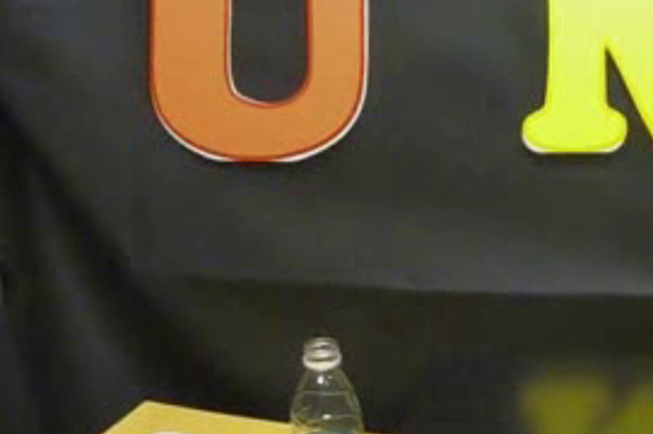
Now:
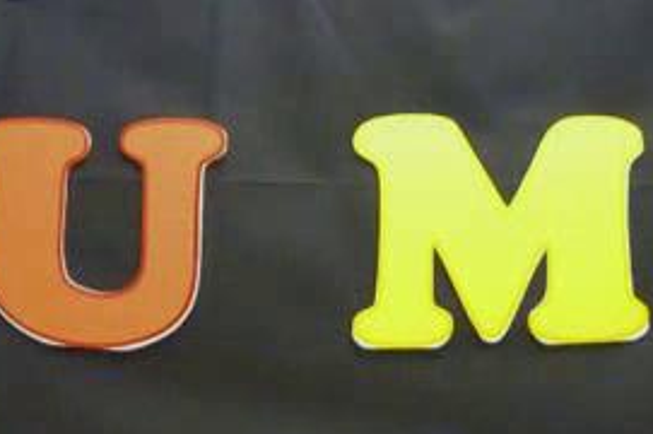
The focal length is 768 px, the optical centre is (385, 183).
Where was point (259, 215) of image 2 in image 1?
[425, 18]
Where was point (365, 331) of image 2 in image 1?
[535, 134]
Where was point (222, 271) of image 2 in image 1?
[389, 75]
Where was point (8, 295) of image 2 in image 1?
[174, 112]
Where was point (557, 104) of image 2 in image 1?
out of view
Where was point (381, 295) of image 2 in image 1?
[552, 96]
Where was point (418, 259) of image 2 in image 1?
[589, 59]
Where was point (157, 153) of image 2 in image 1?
out of view
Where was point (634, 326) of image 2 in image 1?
out of view
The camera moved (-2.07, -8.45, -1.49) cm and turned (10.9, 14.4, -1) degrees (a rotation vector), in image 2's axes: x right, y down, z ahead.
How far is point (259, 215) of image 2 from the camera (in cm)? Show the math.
Match in image 1: (425, 18)
Lens distortion: too large to triangulate
Depth by eye ≈ 85.9 cm
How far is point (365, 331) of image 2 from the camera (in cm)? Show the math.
Match in image 1: (535, 134)
Lens distortion: too large to triangulate
Depth by eye ≈ 83.6 cm
